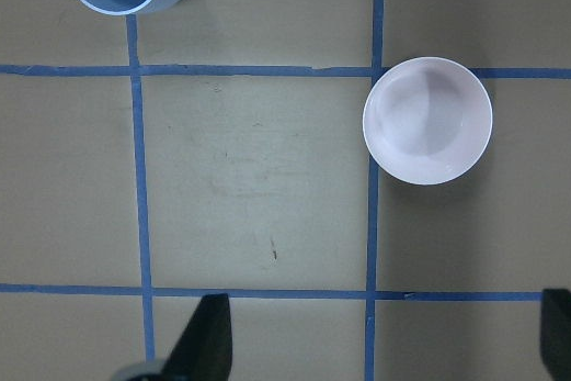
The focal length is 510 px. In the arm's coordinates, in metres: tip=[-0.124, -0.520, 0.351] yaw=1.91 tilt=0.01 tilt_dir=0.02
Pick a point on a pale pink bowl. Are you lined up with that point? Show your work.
Pale pink bowl: pixel (427, 121)
Going straight down, the gripper lands at: (358, 135)
Error right in the image ≈ 0.069 m
Error up in the image ≈ 0.013 m
Image right, in the arm's axes = (cos(yaw), sin(yaw)) = (cos(1.91), sin(1.91)) = (-0.333, 0.943)
Image up, in the arm's axes = (-sin(yaw), cos(yaw)) = (-0.943, -0.333)
Move = error right * image right + error up * image up = 0.069 * (-0.333, 0.943) + 0.013 * (-0.943, -0.333) = (-0.035, 0.061) m
New position = tip + move = (-0.124, -0.520) + (-0.035, 0.061) = (-0.159, -0.459) m
Distance to move = sqrt((-0.035)^2 + 0.061^2) = 0.070 m
Lined up (within 0.02 m)? 0.070 >= 0.02, so no
